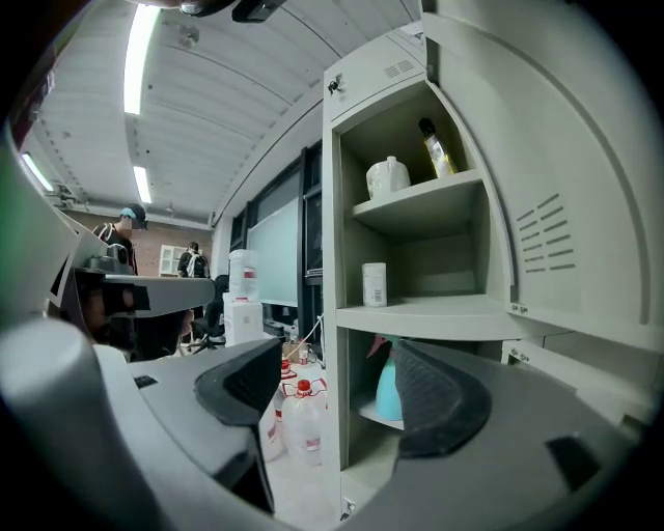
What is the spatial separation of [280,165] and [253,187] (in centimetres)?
75.9

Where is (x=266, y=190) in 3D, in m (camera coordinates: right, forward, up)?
(-1.191, 2.404, 1.262)

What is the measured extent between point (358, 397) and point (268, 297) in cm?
196.6

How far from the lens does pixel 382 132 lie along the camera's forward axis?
0.324 meters

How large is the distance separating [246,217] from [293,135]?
185.3 centimetres

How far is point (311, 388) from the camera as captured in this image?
67.8cm

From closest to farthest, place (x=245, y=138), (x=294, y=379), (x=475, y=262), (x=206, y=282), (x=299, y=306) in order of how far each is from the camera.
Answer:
(x=206, y=282) < (x=475, y=262) < (x=294, y=379) < (x=299, y=306) < (x=245, y=138)

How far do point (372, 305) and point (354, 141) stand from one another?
1.354 ft

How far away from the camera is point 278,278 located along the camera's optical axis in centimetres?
185.7

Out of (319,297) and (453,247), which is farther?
(319,297)

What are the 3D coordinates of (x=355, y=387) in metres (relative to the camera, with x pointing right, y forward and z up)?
(0.045, 0.305, -0.285)

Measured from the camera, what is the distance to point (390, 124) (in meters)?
0.299

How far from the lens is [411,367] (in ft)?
0.217

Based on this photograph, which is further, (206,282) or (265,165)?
(265,165)

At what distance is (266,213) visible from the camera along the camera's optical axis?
2.366m

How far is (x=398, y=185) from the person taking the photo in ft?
0.915

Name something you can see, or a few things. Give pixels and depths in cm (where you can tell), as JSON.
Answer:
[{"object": "dark bottle", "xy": [436, 148], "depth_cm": 24.8}, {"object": "locker door", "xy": [559, 187]}, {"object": "teal spray bottle", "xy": [389, 386], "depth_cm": 24.8}, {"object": "white pitcher", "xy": [389, 175]}, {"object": "white jar", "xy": [374, 283], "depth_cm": 28.1}]

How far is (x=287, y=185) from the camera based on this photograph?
2001 mm
